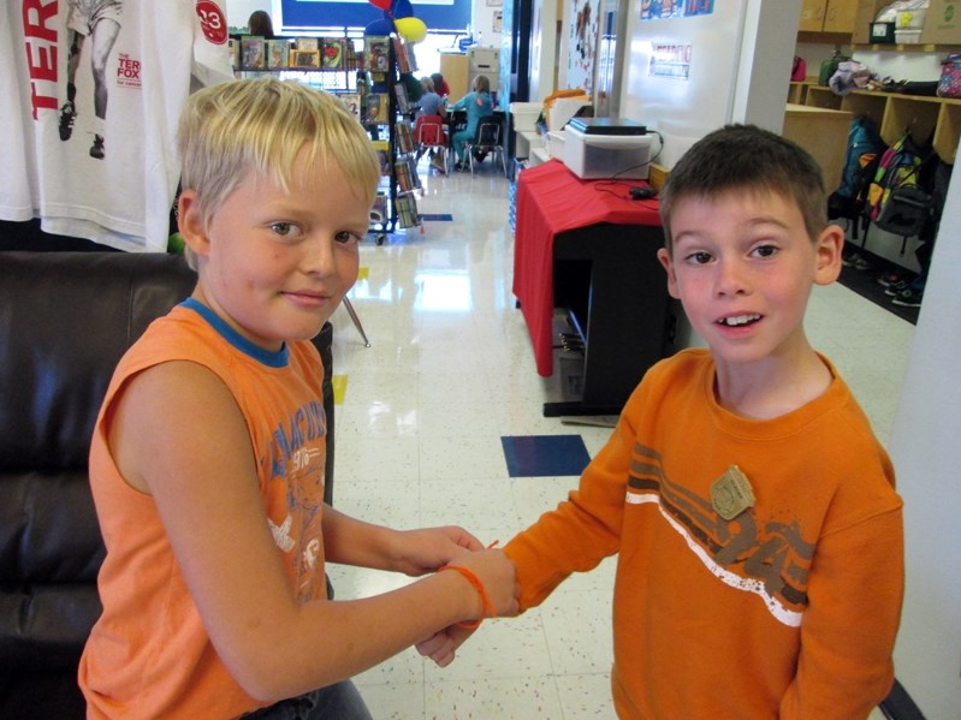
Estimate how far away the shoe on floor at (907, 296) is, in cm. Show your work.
Endpoints: (891, 299), (922, 299)
Actual size ≈ 19.5 cm
Apparent size = 922 − 891 = 31 px
Focal length ≈ 720 px
Depth = focal length × actual size / apparent size = 720 × 19.5 / 31 = 452.9 cm
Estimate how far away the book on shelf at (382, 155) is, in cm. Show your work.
Endpoints: (377, 139), (388, 175)
Actual size ≈ 30.1 cm
Apparent size = √((388 − 377)² + (175 − 139)²) = 38 px
Depth = focal length × actual size / apparent size = 720 × 30.1 / 38 = 570.3 cm
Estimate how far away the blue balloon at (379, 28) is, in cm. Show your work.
Endpoints: (364, 29), (394, 28)
Actual size ≈ 22.6 cm
Apparent size = √((394 − 364)² + (29 − 28)²) = 30 px
Depth = focal length × actual size / apparent size = 720 × 22.6 / 30 = 542.4 cm
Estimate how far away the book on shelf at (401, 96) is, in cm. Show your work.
Endpoints: (398, 83), (405, 114)
Actual size ≈ 25.3 cm
Apparent size = √((405 − 398)² + (114 − 83)²) = 32 px
Depth = focal length × actual size / apparent size = 720 × 25.3 / 32 = 569.2 cm
